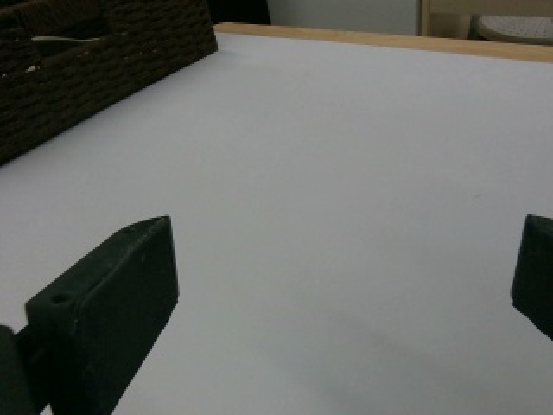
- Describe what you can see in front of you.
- Two dark gripper fingers are spread apart over a mostly bare, pale surface with a light wooden edge at the back. A dark brown woven basket sits at the upper left. Beyond the far edge, part of a round, light-coloured object is visible at the upper right.
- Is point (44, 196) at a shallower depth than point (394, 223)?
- No.
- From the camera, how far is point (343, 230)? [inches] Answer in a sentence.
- It's about 9.4 inches away.
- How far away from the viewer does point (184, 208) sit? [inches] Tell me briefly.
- Maybe 11.4 inches.
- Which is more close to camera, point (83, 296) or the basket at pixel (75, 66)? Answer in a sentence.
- Point (83, 296) is nearer the lens.
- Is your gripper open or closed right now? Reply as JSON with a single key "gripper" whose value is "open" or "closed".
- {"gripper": "open"}
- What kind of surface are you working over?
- A plain white tabletop
